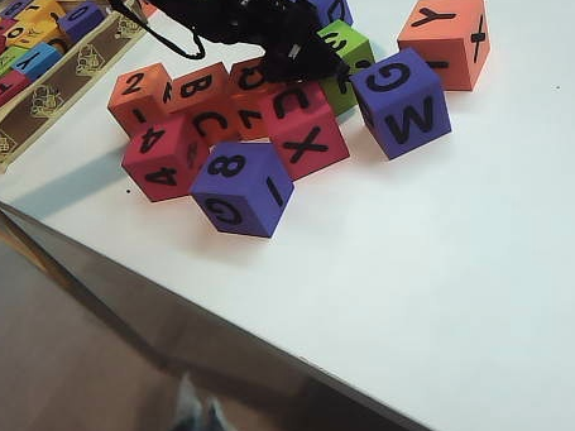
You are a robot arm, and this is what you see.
Suppose the camera were aimed squarely at the green block at pixel (346, 42). Which way, left or right, should it pan to center the purple cube at pixel (243, 185)?
[A] right [B] left
Answer: B
In a mirrored copy of this image, which would be further right, the orange block at pixel (445, 29) or the green block at pixel (346, 42)?
[A] the orange block [B] the green block
Answer: B
If the orange block at pixel (445, 29) tows the purple cube at pixel (243, 185) behind it, which way is the pair heading in the image, right or left?
[A] left [B] right
Answer: B
